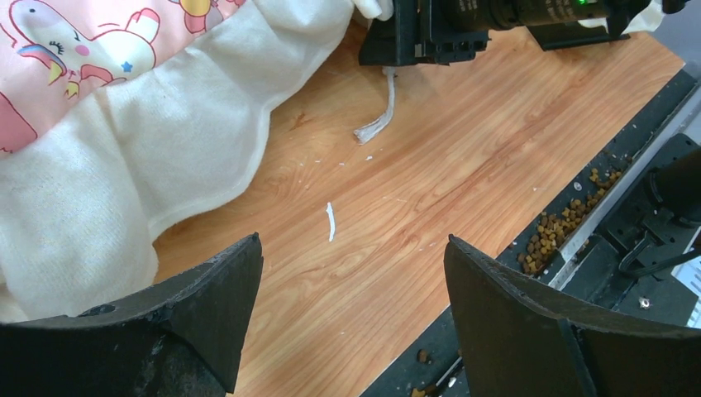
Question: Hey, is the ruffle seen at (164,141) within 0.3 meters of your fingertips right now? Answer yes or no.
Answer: Yes.

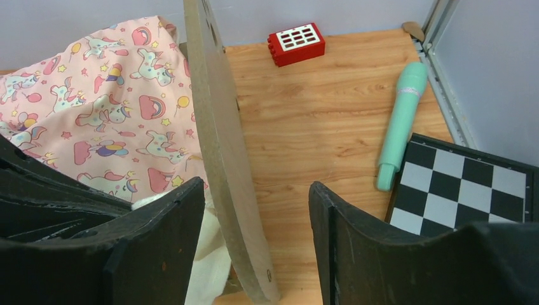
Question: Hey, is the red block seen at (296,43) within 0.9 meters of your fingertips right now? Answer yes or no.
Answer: Yes.

